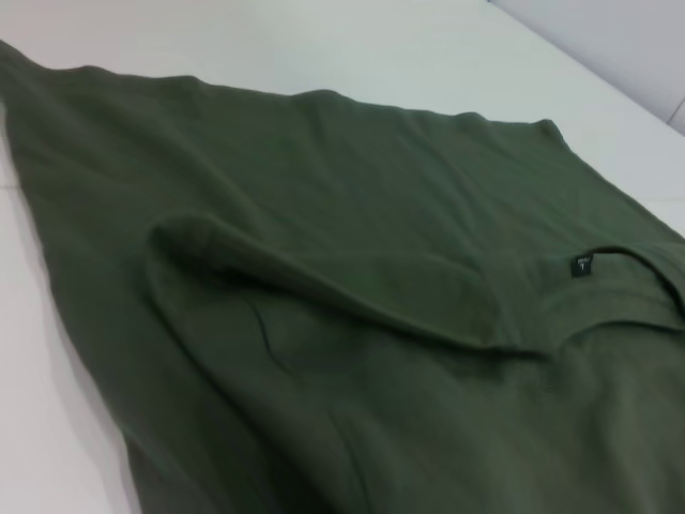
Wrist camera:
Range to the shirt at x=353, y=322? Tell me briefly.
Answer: In this image, the depth of the shirt at x=353, y=322 is roughly 313 millimeters.
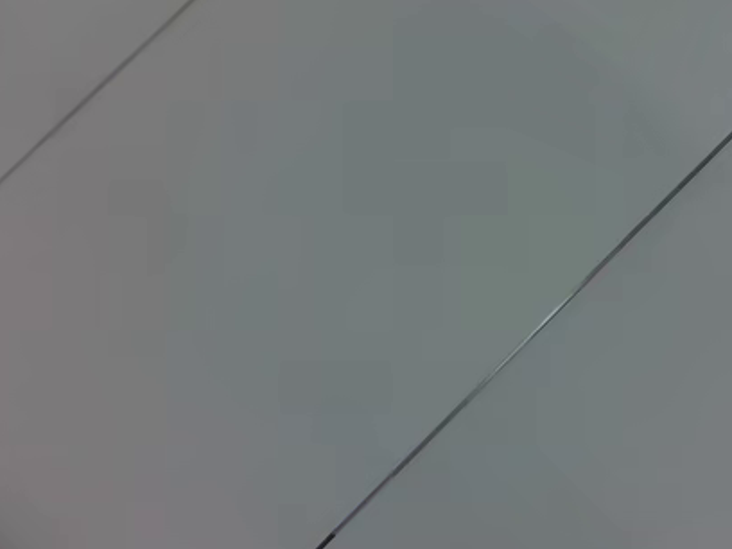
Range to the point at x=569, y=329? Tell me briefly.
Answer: In this image, the depth of the point at x=569, y=329 is roughly 826 millimeters.
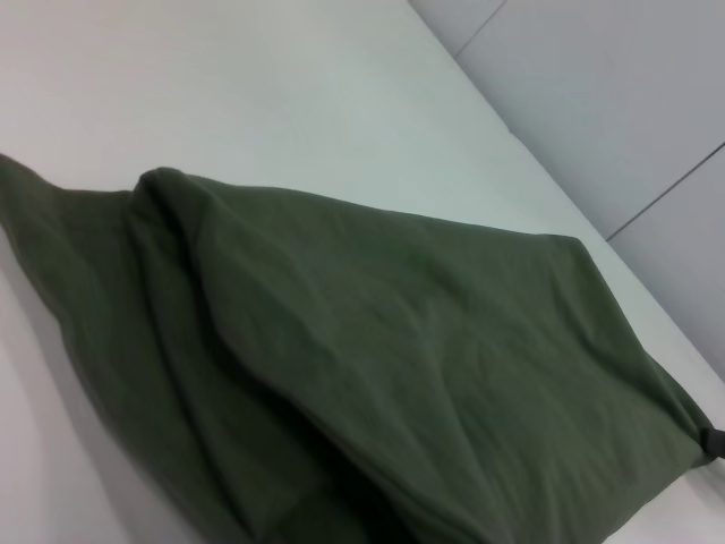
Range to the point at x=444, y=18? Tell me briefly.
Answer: In this image, the depth of the point at x=444, y=18 is roughly 1156 millimeters.
